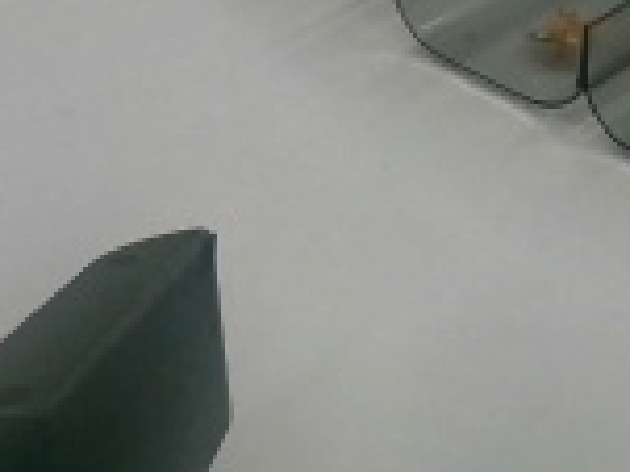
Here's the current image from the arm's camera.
[request] how far away is the spot at pixel [160, 202] from the camera in this shot
No need to be exact.
[reply] Around 20 centimeters
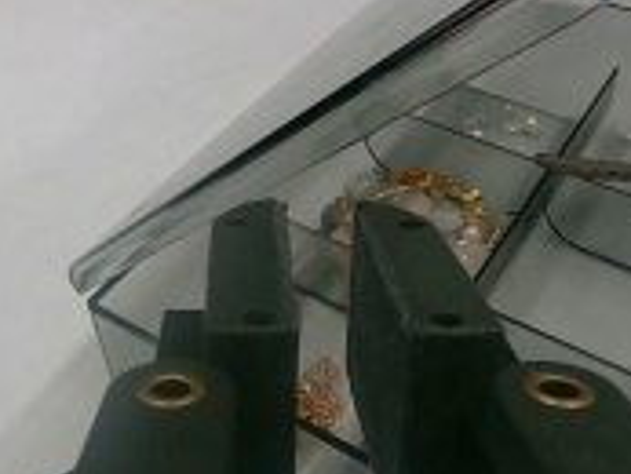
[request] how far away is the spot at pixel [300, 12] from the camera in this shot
No need to be exact.
[reply] Around 34 centimeters
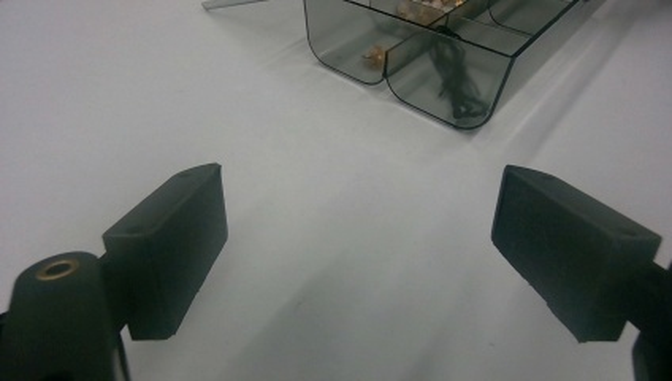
[request] how far away is the spot at pixel [78, 205] from the camera in this shot
No need to be exact.
[reply] Around 15 centimeters
